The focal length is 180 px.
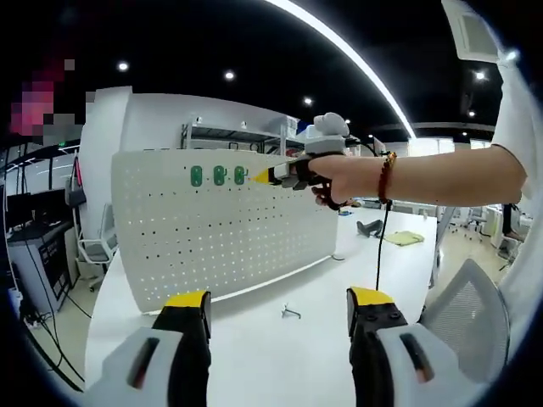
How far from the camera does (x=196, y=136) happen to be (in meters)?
2.359

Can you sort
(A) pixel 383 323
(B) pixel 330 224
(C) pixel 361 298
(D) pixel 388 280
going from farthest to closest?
(B) pixel 330 224 > (D) pixel 388 280 > (C) pixel 361 298 > (A) pixel 383 323

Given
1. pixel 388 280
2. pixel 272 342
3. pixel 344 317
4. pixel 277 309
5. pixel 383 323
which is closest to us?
pixel 383 323

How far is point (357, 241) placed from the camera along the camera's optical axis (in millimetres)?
879

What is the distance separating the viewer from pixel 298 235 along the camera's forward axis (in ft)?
1.852

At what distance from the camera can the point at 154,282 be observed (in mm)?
309

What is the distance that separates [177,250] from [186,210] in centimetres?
9.0

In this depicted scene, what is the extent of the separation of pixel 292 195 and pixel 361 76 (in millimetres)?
3358

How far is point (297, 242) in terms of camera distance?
0.566 metres

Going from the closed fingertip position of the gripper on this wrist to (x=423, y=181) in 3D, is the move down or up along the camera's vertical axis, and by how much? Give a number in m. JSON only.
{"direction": "up", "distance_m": 0.081}

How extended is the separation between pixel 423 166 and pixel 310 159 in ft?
0.570

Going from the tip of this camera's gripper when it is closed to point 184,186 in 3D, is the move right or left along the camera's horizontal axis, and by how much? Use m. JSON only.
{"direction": "left", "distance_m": 0.189}

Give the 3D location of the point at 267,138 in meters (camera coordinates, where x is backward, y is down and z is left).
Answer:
(-2.888, -1.170, 0.143)

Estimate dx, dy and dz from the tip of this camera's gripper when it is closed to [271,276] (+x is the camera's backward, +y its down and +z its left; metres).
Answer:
(-0.391, 0.159, 0.013)

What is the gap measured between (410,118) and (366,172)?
209.90 inches

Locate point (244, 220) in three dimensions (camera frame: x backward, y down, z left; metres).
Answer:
(-0.440, 0.033, 0.078)

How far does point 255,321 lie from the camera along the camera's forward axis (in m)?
0.341

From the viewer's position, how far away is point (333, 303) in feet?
1.298

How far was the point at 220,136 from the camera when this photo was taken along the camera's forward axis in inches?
99.34

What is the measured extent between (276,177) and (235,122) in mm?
3031

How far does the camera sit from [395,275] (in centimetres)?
48.7

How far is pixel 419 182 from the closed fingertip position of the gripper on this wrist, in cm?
19.5

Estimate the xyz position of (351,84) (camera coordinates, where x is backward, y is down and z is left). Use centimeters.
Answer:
(-268.4, -242.1, -148.3)

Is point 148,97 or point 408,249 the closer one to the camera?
point 408,249

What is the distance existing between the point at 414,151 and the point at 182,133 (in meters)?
6.103

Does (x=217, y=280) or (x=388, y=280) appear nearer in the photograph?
(x=217, y=280)

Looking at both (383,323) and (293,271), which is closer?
(383,323)
